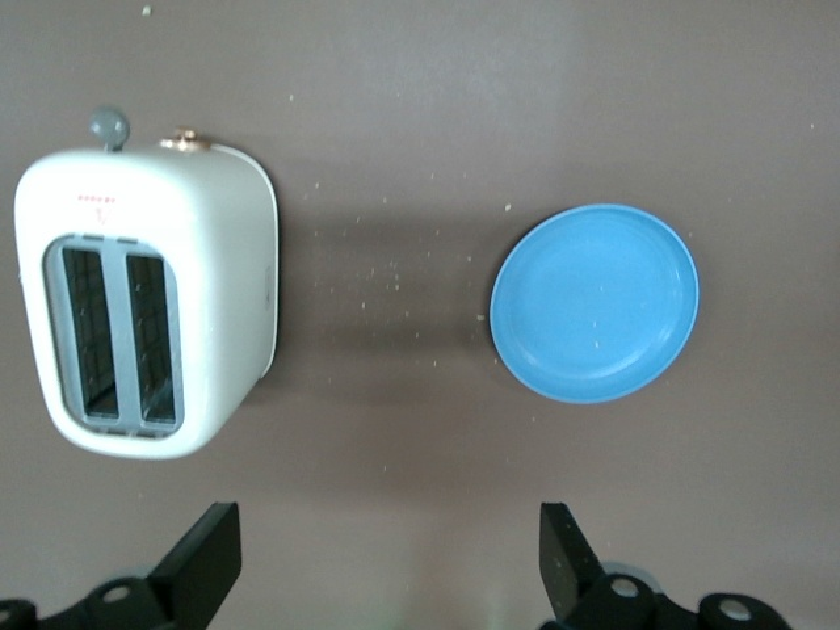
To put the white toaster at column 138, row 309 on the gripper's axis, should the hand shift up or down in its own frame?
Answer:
up
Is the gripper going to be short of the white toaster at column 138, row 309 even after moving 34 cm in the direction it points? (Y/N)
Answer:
N
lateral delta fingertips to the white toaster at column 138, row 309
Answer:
18.8 cm to the left
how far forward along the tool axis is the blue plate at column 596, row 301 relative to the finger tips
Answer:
34.1 cm
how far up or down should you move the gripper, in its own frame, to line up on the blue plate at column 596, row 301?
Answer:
5.2 cm up
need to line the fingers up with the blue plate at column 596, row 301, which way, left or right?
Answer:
right
